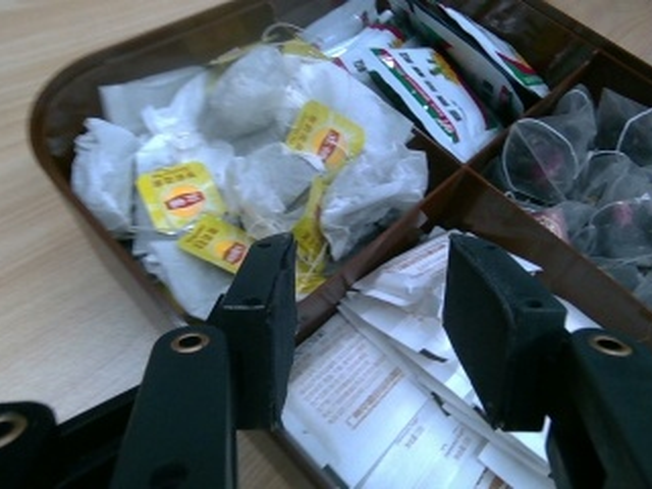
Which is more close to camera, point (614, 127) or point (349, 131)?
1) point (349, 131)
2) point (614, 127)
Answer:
1) point (349, 131)
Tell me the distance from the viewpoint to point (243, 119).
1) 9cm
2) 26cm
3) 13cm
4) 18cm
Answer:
4) 18cm
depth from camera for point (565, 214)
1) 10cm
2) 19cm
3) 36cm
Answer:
2) 19cm
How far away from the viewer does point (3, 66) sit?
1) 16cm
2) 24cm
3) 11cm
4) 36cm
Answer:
2) 24cm
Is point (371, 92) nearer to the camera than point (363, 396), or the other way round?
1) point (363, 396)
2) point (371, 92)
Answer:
1) point (363, 396)
